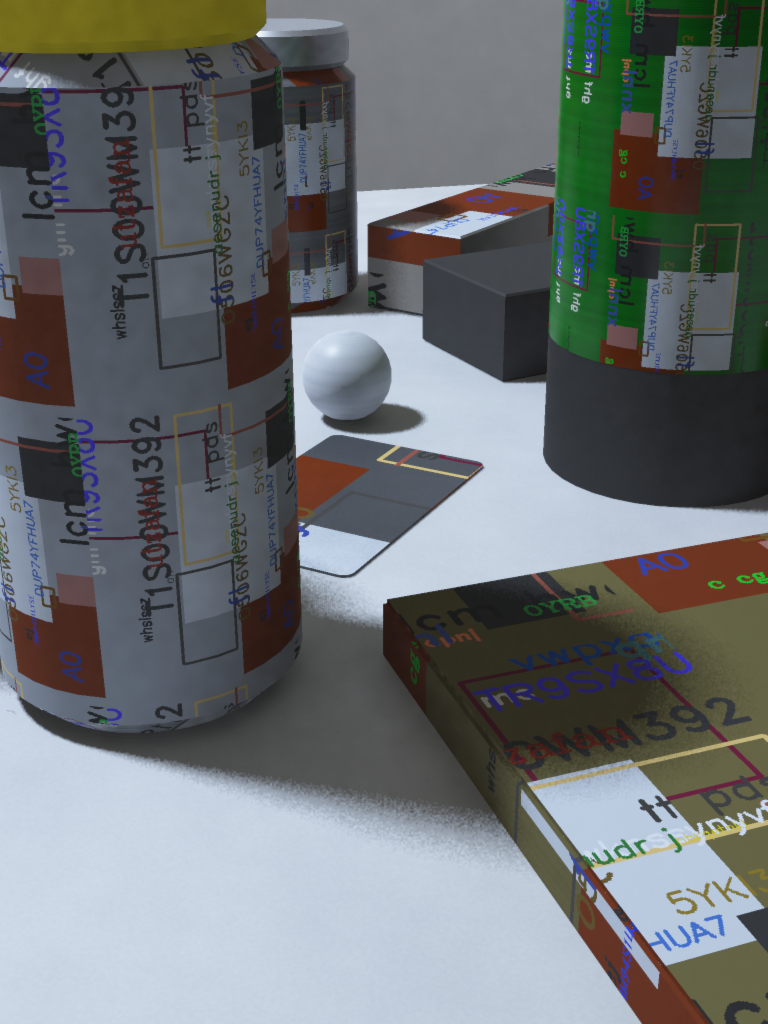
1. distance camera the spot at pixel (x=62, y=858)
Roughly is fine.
0.25 metres from the camera.
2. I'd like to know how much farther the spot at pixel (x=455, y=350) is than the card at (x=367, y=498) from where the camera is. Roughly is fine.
0.12 metres.
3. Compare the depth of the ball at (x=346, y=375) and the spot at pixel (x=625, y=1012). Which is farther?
The ball at (x=346, y=375) is the more distant one.
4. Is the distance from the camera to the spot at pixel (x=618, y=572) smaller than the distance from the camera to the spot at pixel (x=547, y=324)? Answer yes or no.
yes
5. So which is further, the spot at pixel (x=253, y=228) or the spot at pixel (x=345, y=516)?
The spot at pixel (x=345, y=516) is further away.
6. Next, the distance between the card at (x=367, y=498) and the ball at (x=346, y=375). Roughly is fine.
They're about 0.06 metres apart.
